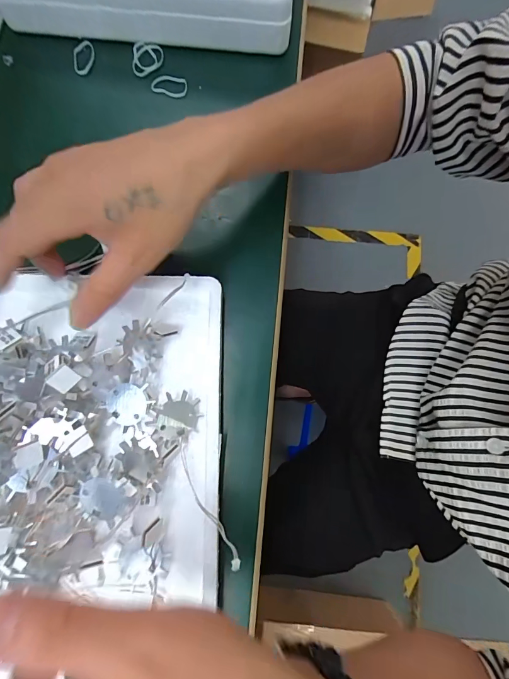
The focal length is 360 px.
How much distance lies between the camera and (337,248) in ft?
3.665

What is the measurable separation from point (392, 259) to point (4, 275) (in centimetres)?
111.1

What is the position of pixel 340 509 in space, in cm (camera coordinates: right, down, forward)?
(11.7, 23.1, 48.7)

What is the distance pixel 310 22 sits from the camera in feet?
2.937

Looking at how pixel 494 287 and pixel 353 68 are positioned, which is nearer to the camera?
pixel 353 68

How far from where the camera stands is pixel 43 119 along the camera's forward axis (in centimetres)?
36.1

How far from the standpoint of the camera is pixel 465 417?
0.295m

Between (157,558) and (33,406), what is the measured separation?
0.424 feet

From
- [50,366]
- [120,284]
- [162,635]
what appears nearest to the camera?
[162,635]

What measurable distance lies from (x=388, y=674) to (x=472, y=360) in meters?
0.236

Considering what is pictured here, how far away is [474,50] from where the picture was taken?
0.235 m

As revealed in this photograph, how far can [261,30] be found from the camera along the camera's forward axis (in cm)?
32.7

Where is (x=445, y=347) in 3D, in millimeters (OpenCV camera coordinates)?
(195, 8, 367)

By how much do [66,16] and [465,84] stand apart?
34.9 centimetres

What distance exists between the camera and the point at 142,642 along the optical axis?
0.127m

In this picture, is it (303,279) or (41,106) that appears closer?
(41,106)

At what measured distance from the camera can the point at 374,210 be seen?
3.479 feet

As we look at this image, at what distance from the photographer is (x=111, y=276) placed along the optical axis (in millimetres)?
215

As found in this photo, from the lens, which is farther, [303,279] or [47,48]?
[303,279]

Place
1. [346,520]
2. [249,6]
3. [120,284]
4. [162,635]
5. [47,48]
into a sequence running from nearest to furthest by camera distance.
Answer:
[162,635]
[120,284]
[249,6]
[47,48]
[346,520]

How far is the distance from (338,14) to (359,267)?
2.146 ft

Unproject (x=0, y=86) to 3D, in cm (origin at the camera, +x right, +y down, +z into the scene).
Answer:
(-24.4, -24.3, 34.3)

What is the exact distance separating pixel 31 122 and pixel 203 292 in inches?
10.69
